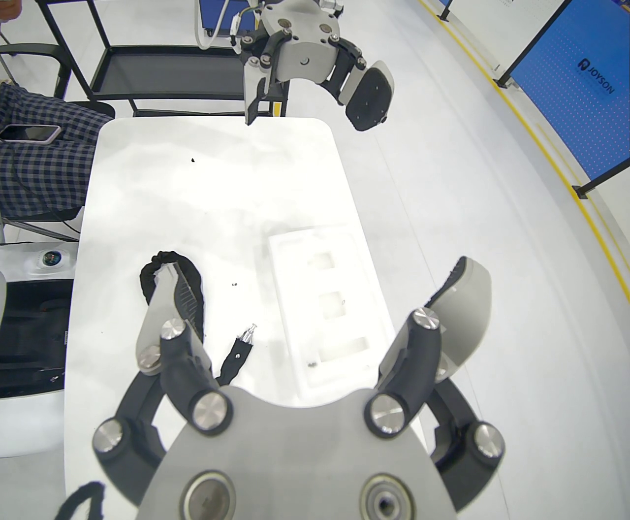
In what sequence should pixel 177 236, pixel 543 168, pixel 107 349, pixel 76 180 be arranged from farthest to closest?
pixel 543 168 → pixel 76 180 → pixel 177 236 → pixel 107 349

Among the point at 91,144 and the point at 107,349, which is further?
the point at 91,144

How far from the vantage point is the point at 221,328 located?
1.427 feet

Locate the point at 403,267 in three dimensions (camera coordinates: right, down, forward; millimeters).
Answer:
(515, 83, 1204)

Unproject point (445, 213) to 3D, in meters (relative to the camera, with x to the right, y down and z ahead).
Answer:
(0.857, -0.229, 1.390)

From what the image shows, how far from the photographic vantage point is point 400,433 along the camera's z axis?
0.178ft

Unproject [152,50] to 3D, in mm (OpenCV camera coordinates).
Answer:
(-686, -912, 1002)

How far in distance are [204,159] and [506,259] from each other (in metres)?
1.700

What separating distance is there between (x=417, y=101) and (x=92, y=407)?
2355 millimetres

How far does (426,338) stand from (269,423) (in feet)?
0.174

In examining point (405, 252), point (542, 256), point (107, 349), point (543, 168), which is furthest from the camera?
point (543, 168)

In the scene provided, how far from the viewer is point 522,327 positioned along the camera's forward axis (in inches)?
47.61

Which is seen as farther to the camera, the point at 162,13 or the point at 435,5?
the point at 435,5

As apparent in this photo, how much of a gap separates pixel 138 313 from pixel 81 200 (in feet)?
1.388

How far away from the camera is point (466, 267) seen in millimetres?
86

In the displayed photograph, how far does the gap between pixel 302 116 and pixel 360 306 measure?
1.407 meters

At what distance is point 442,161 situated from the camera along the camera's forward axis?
5.113 feet

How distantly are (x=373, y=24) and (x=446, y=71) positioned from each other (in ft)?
2.781

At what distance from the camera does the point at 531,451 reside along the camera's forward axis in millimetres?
966

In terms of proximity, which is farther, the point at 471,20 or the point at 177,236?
the point at 471,20

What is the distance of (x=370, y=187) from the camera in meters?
1.355

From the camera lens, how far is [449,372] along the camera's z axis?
2.86 inches

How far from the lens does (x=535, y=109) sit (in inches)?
81.90
